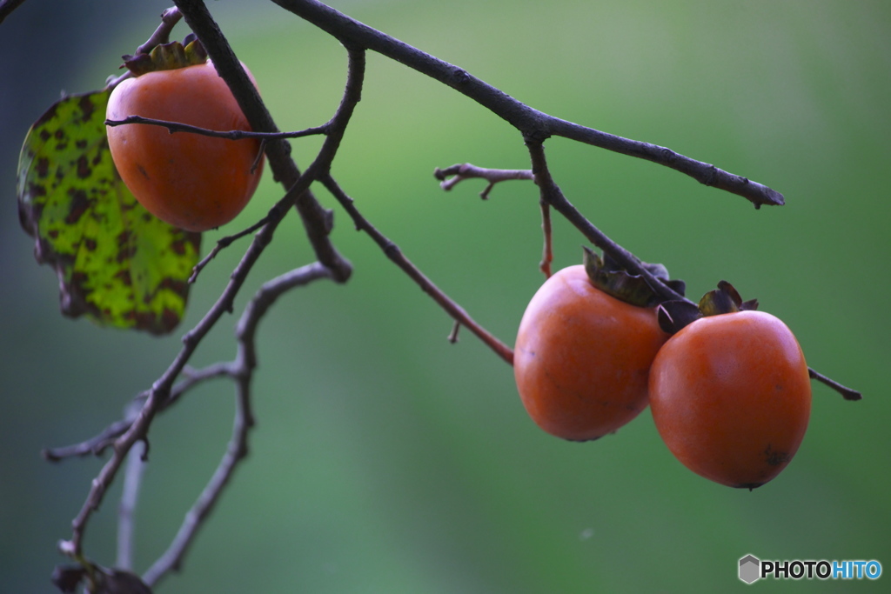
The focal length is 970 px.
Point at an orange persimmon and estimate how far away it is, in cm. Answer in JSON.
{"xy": [583, 358], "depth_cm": 33.5}
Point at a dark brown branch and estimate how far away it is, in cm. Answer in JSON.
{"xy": [242, 269], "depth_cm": 34.5}
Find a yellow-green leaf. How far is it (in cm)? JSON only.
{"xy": [100, 224], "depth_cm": 39.8}
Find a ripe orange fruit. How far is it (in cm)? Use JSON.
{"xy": [184, 156], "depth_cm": 31.8}
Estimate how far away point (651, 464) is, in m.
0.590
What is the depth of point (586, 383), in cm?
33.5
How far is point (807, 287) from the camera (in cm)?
58.7
